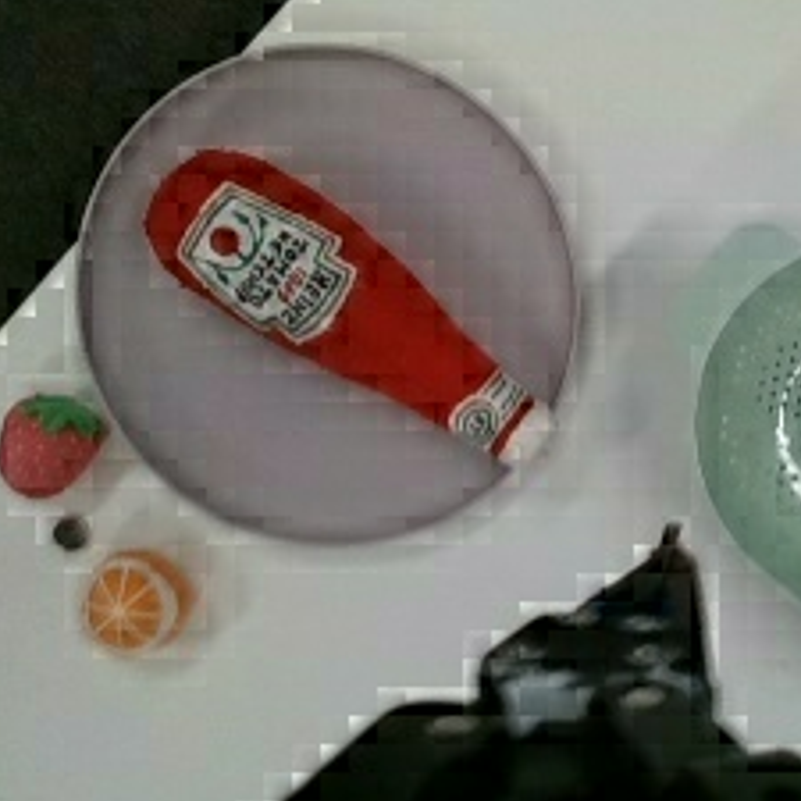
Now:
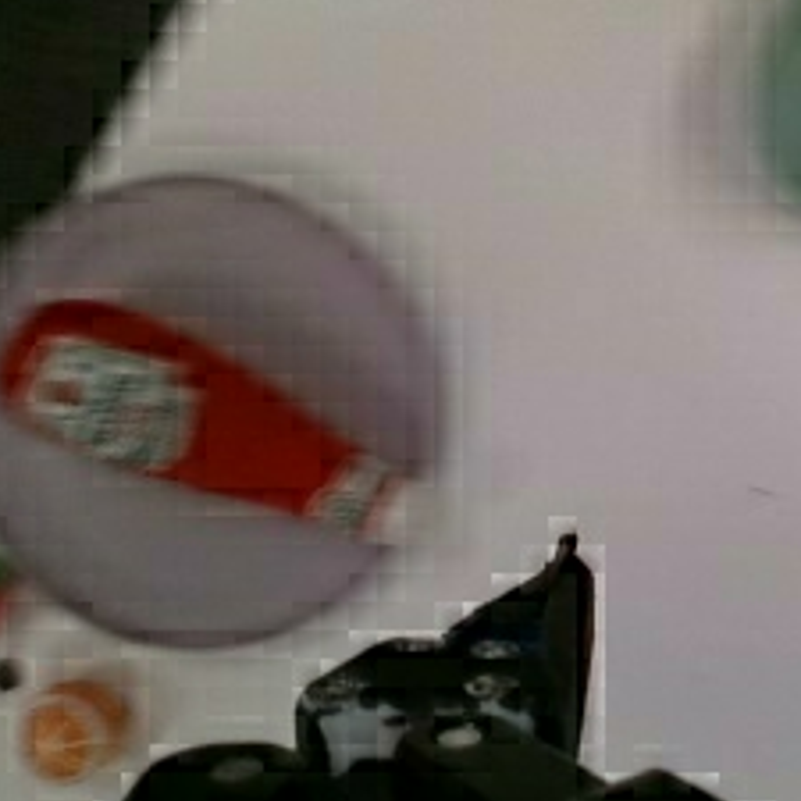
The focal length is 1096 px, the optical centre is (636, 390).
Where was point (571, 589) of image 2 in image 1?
on the gripper
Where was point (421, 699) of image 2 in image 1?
on the gripper
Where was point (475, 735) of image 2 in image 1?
on the gripper
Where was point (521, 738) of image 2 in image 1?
on the gripper
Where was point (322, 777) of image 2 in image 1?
on the gripper
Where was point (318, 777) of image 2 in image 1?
on the gripper
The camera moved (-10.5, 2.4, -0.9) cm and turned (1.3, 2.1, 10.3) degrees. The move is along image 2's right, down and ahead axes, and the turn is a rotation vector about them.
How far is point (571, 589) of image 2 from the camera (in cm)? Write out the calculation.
In image 1: it moves with the camera, so can't triangulate
Depth by eye ≈ 14.2 cm
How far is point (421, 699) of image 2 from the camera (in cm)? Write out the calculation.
In image 1: it moves with the camera, so can't triangulate
Depth by eye ≈ 11.2 cm
